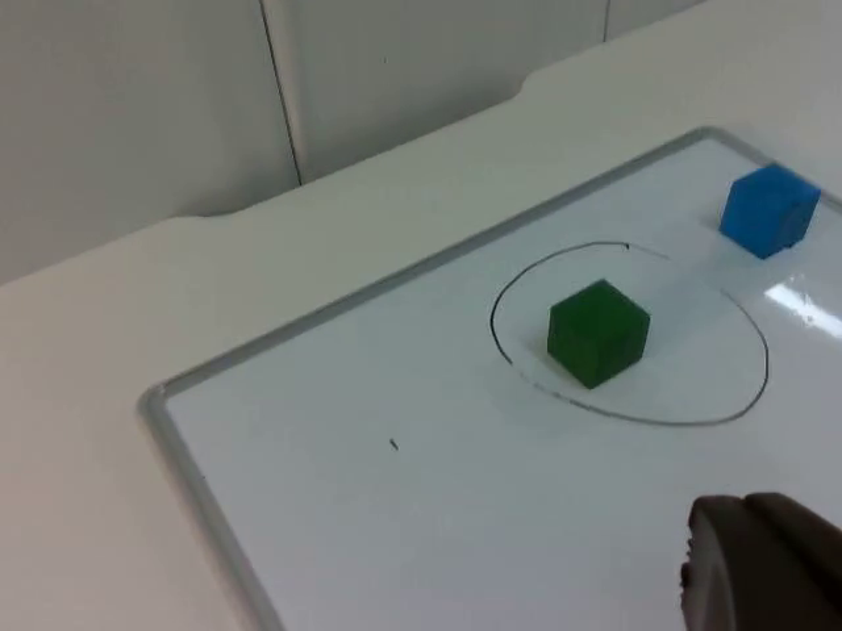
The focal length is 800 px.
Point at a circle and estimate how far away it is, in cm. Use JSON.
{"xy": [700, 373], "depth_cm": 58.2}
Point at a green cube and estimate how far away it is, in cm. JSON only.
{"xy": [597, 327], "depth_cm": 54.9}
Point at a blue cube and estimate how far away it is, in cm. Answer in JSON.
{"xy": [770, 207], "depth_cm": 63.4}
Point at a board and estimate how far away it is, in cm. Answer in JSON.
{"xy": [390, 463], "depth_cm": 54.5}
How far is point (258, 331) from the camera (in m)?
0.647
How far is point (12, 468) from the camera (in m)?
0.565
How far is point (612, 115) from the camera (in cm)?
84.3
